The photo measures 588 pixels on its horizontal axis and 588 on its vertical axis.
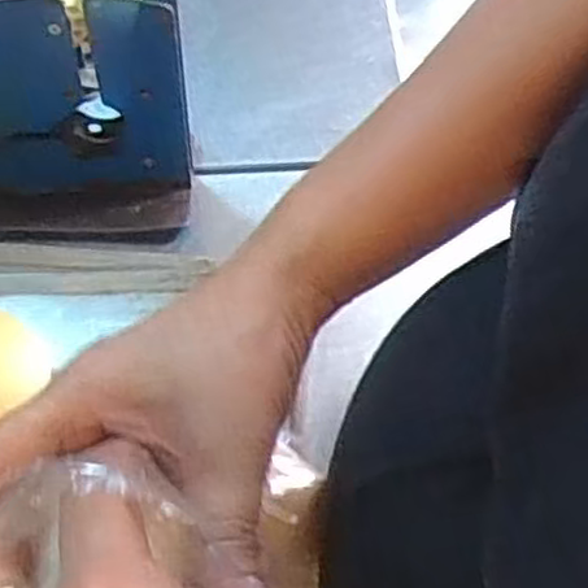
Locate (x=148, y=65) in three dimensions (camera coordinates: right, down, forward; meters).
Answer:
(-0.073, -0.114, 0.437)

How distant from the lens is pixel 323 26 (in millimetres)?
593

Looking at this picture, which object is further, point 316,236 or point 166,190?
point 166,190

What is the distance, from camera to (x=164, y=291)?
0.480 m

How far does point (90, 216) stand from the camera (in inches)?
19.81

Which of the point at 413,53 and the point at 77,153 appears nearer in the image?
the point at 77,153

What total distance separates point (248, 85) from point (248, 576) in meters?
0.376

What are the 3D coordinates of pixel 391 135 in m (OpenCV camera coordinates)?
(0.033, -0.055, 0.308)

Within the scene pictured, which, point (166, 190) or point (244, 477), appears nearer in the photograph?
point (244, 477)

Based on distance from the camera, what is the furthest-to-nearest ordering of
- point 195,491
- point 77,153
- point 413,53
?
1. point 413,53
2. point 77,153
3. point 195,491

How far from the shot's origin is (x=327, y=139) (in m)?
0.548

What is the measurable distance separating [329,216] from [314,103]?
11.03 inches

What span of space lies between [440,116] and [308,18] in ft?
1.044

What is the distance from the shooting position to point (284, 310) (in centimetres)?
28.5

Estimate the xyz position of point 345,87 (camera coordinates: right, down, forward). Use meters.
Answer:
(0.033, -0.132, 0.568)

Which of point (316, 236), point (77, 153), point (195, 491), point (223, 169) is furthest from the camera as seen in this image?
point (223, 169)

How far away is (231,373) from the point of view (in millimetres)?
274

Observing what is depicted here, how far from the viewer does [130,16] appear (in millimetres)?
406

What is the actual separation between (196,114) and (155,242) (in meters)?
0.094

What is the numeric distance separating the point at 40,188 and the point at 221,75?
0.467 ft

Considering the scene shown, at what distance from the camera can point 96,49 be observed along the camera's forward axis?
0.424 meters

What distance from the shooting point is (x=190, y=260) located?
0.491 m

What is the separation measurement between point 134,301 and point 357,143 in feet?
0.661
